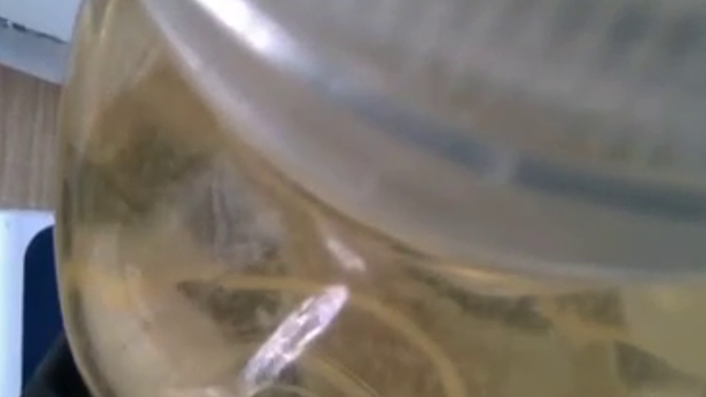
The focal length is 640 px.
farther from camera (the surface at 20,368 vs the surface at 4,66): surface at 4,66
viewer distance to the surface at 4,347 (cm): 14.4
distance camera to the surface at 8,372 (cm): 14.2
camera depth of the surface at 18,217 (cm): 15.7
